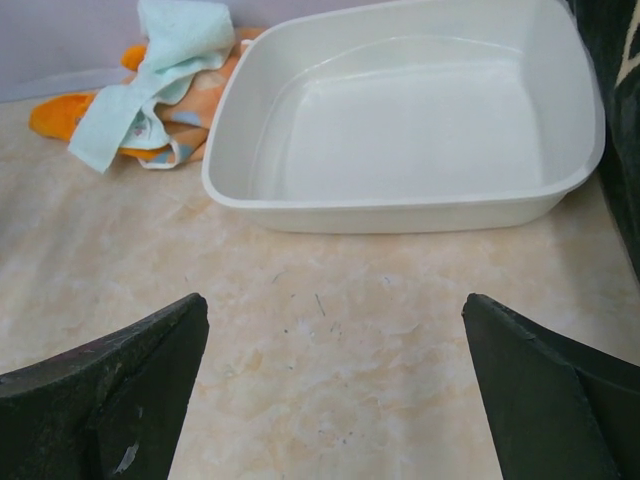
Work out how far the orange towel at 67,111 is from the camera's viewpoint.

24.9 in

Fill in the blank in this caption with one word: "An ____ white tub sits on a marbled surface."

empty

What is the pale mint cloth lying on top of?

orange patterned cloth

How much depth separates the white rectangular tub at 376,214 from the marbled desk at 75,250?

6.5 in

What's the range from the camera to the spot at 566,434?

3.1 in

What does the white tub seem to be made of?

plastic

13 in — is the mint towel at 166,61 closer than that to the camera?

No

